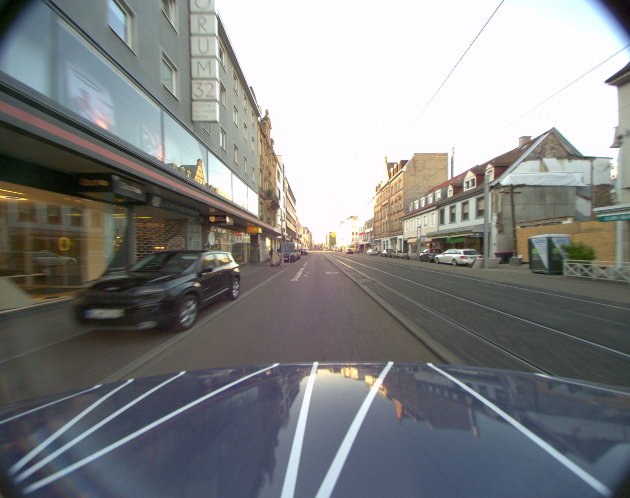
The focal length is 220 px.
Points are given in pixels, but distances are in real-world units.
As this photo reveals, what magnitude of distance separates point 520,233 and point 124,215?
25.8m

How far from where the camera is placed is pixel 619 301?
22.1 ft

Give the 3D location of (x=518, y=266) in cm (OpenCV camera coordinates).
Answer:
(1606, 123, 1757)

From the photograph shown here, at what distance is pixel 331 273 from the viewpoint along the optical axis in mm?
14362

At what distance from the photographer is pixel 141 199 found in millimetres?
6491

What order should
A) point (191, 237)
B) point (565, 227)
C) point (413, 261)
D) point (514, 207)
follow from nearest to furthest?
point (191, 237), point (565, 227), point (514, 207), point (413, 261)

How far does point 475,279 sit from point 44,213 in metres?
18.1

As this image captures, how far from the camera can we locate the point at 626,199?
11723mm

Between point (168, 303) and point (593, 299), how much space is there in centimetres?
1198

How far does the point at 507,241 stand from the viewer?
790 inches

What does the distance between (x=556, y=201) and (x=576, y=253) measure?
13022 mm

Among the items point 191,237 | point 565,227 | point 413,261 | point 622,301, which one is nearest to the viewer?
point 622,301

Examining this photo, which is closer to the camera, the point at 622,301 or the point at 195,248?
the point at 622,301

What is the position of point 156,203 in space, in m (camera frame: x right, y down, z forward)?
(-5.82, -1.73, 8.04)

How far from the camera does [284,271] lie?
16.5 m

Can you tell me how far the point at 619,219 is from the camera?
10.8 metres

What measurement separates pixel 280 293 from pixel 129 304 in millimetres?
5353

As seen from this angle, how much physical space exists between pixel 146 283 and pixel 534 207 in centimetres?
2831

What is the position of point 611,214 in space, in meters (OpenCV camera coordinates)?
(14.87, -1.85, 11.14)

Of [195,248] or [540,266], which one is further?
[540,266]

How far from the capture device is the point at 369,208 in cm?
6959

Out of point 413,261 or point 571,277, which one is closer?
point 571,277

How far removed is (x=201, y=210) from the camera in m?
10.5
